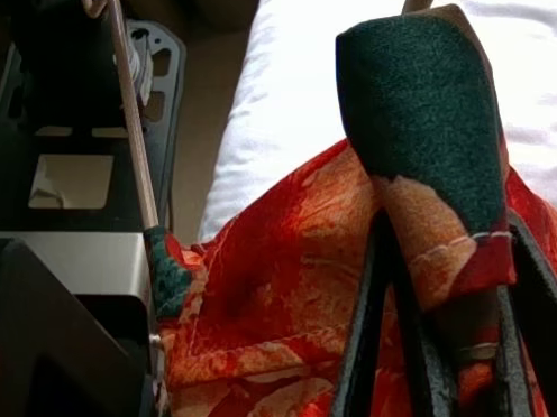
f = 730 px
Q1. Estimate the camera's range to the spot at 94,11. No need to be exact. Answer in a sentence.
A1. In camera coordinates, the spot at 94,11 has a depth of 57cm.

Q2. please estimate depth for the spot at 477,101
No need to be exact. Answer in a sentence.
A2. The camera depth at the spot at 477,101 is 10cm.

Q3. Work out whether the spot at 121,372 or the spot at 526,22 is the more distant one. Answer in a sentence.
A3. Between the spot at 121,372 and the spot at 526,22, the object deeper in the scene is the spot at 526,22.

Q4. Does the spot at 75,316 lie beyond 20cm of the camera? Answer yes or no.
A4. Yes.

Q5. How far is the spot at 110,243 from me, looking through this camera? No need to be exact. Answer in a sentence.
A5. From the lens, the spot at 110,243 is about 58cm away.

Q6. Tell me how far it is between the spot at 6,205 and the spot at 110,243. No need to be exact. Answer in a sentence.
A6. distance from the spot at 6,205 to the spot at 110,243 is roughly 10cm

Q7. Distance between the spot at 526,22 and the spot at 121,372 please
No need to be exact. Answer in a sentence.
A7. From the spot at 526,22 to the spot at 121,372 it is 41cm.

